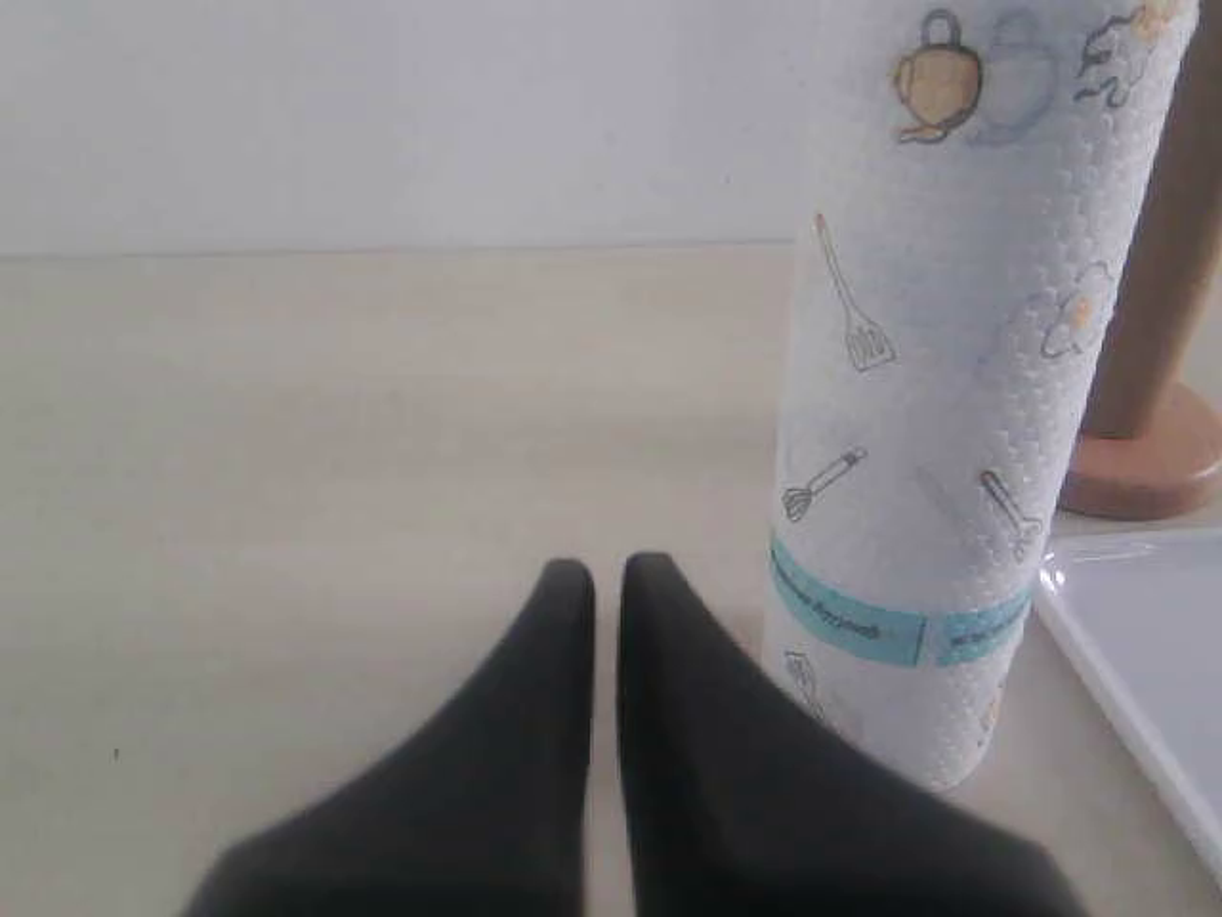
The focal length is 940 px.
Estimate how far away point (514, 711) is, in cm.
7.8
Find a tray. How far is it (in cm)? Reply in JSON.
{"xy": [1165, 669], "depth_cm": 34.5}
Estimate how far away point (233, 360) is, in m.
0.535
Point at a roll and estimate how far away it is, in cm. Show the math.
Location: (955, 383)
Edge pixels: (791, 317), (1085, 401)
Span in pixels = sqrt((1085 - 791)^2 + (401 - 317)^2) = 306 px
Physical span ≈ 7.4 cm
Distance from the camera = focal length * physical span / span in pixels = 940 * 7.4 / 306 = 22.7 cm
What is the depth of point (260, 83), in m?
0.591
